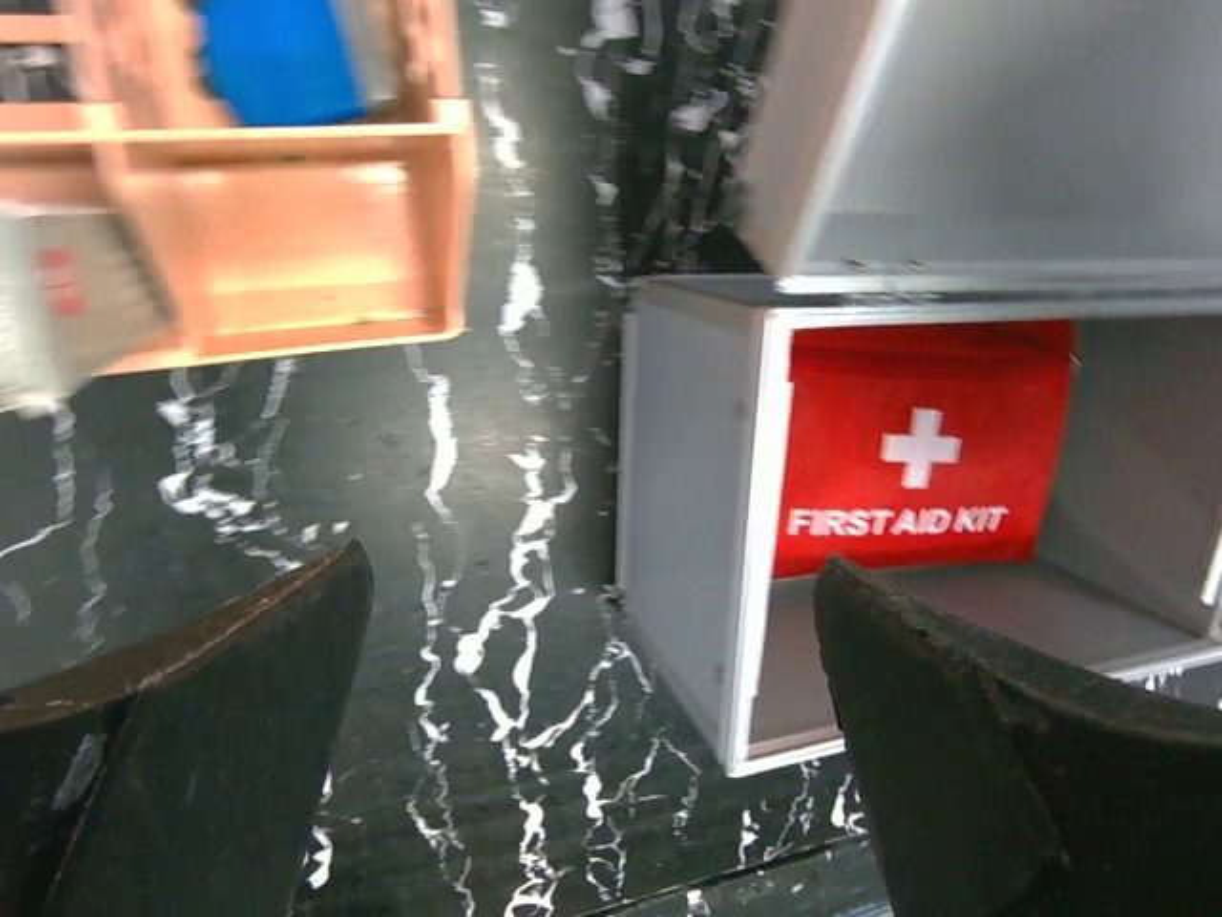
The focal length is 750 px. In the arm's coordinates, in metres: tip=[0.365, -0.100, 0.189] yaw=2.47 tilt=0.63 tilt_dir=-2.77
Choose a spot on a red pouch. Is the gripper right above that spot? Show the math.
Red pouch: at (927, 428)
Going straight down, the gripper lands at: (447, 379)
Error right in the image ≈ 0.206 m
Error up in the image ≈ -0.029 m
Image right, in the arm's axes = (cos(yaw), sin(yaw)) = (cos(2.47), sin(2.47)) = (-0.783, 0.622)
Image up, in the arm's axes = (-sin(yaw), cos(yaw)) = (-0.622, -0.783)
Move = error right × image right + error up × image up = 0.206 × (-0.783, 0.622) + (-0.029) × (-0.622, -0.783) = (-0.143, 0.151) m
Target = tip + move = (0.365, -0.100) + (-0.143, 0.151) = (0.222, 0.051) m
Distance to move = √((-0.143)² + 0.151²) = 0.208 m
Lined up (within 0.02 m)? 0.208 ≥ 0.02, so no
